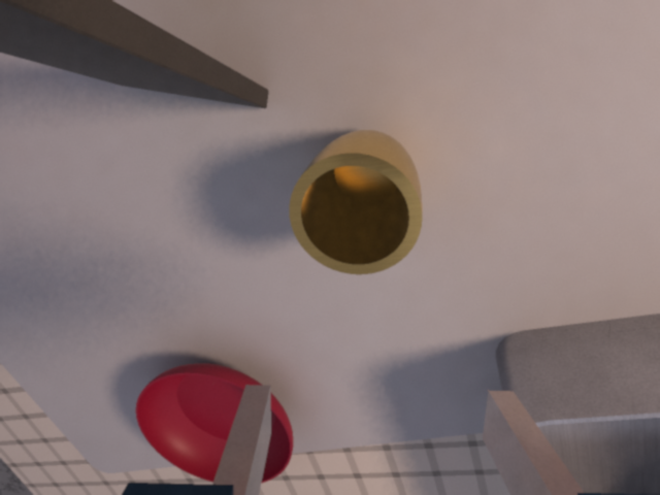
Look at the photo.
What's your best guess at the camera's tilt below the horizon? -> 59°.
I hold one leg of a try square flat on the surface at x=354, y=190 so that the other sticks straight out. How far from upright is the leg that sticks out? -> 0°.
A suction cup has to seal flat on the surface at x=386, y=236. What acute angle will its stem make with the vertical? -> 88°.
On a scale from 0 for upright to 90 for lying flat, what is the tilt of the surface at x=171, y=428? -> 44°.
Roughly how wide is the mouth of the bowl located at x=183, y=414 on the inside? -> 9.5cm.
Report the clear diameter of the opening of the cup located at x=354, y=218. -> 3.9cm.
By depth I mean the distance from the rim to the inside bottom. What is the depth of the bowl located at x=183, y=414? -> 2.1cm.
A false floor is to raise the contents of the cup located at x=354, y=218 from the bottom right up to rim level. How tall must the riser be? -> 4.6cm.
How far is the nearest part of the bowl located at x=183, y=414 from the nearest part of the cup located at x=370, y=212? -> 11.0cm.
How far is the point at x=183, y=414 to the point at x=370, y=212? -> 19.7cm.
